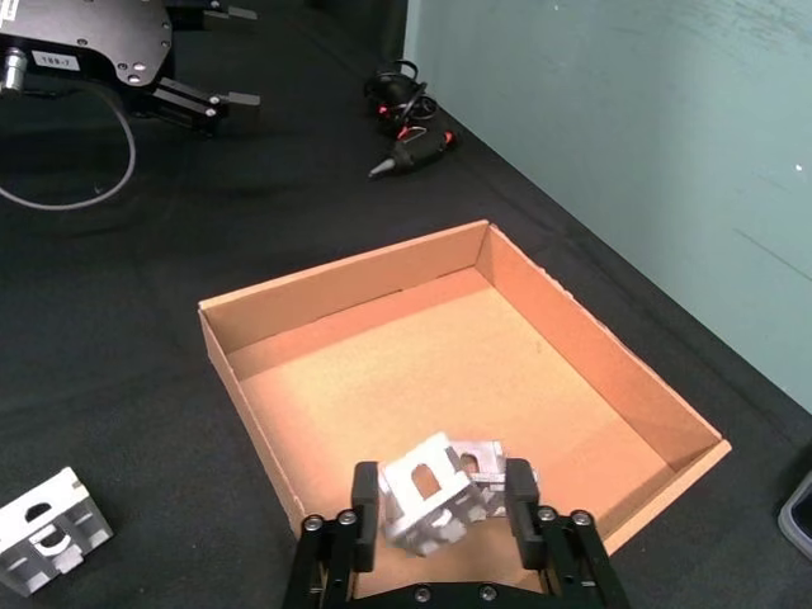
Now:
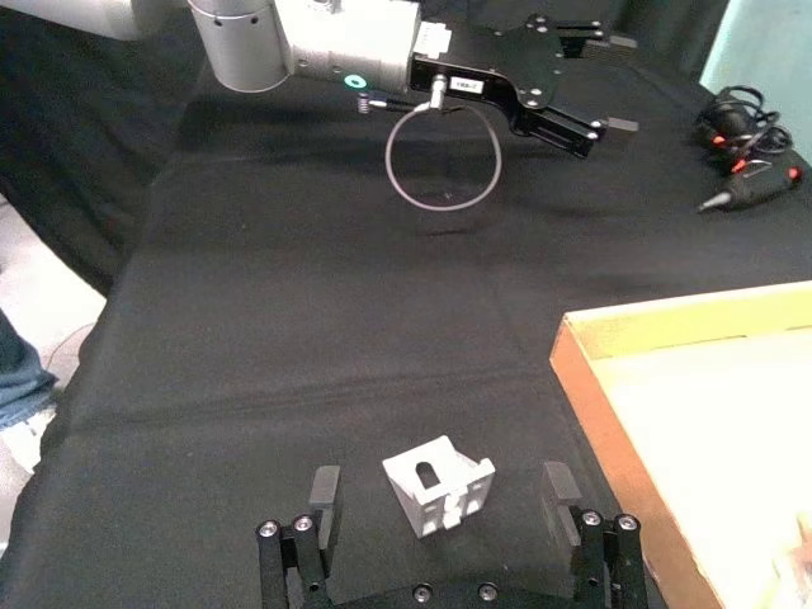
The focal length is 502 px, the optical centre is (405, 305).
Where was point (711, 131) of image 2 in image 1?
[379, 102]
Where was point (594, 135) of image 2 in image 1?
[212, 111]
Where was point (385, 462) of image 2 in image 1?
out of view
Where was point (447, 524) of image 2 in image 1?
[64, 568]
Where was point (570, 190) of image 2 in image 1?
[244, 171]
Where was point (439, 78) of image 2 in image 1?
[13, 52]
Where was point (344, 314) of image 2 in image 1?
out of view
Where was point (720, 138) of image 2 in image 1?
[383, 109]
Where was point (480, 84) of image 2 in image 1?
[72, 59]
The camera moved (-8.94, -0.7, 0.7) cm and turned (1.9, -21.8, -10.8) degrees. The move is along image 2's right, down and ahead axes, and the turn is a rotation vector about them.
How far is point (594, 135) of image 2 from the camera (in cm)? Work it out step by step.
Match in image 1: (212, 111)
Lens distortion: small
Without the rotation = (212, 111) rotated by (-1.9, 21.8, 10.8) degrees = (447, 127)
Parallax in x = 447 - 594 = -147 px
Pixels from centre = 447 - 405 = 42 px
Depth = (focal length * move right - pixels from centre * move ahead) / parallax = (502 * (-8.94) - 42 * 0.7) / (-147) = (-4487.88 - 29.4) / (-147) = -4517.28 / (-147) = 30.7 cm
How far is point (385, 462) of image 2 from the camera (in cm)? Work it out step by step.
Match in image 1: out of view, so can't triangulate
Depth by eye ~ 24.1 cm
